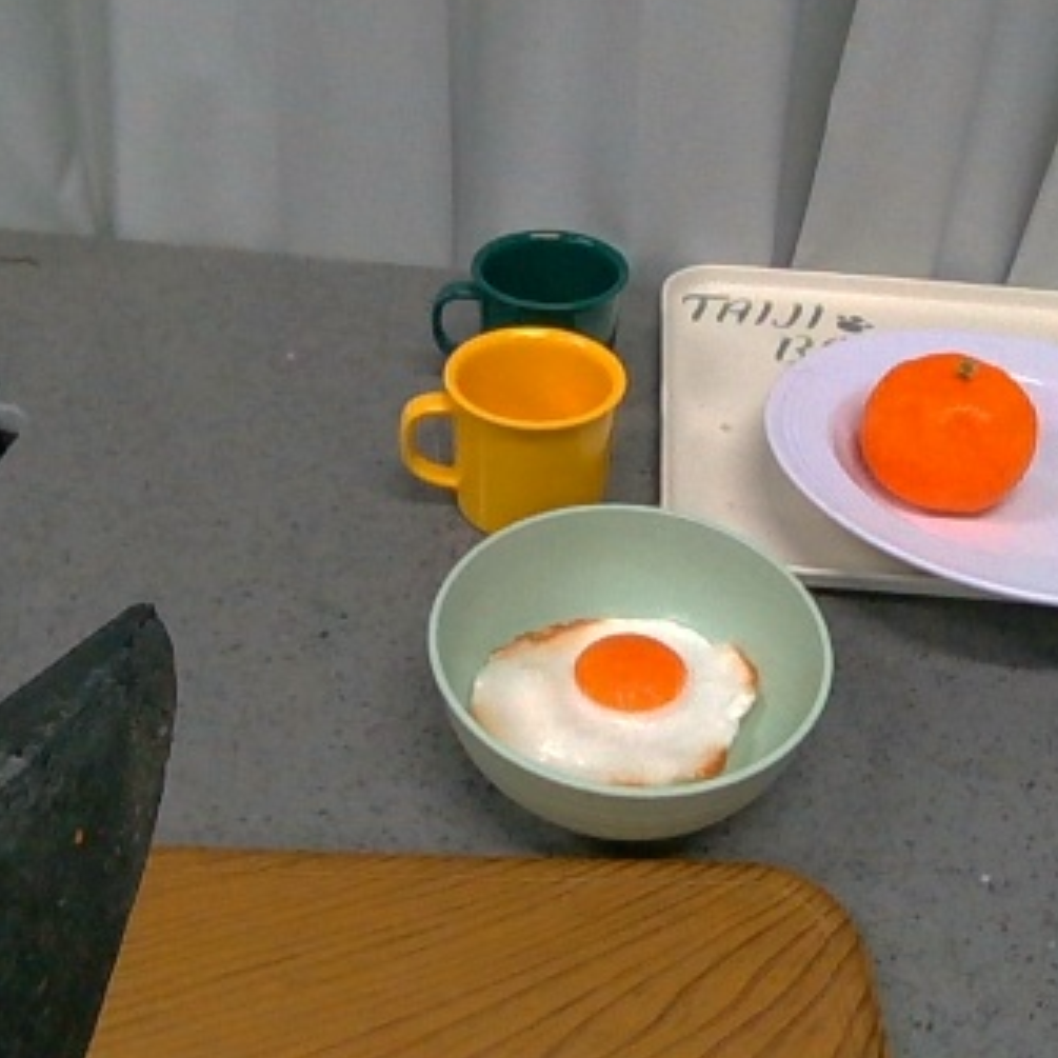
**To list the dark green mug seen at (563, 279) ahead of the orange seen at (949, 427) when naming things across the image from one edge to the other, which edge, right or left, do you begin at?**
left

**If the picture were reflected across its vertical centre line, is the dark green mug seen at (563, 279) then to the right or left of the orange seen at (949, 427)?**
right

**To set a cup down as far from the brown wood-grained board seen at (311, 1005) as possible, which side of the image should it go on, right or left?**
right

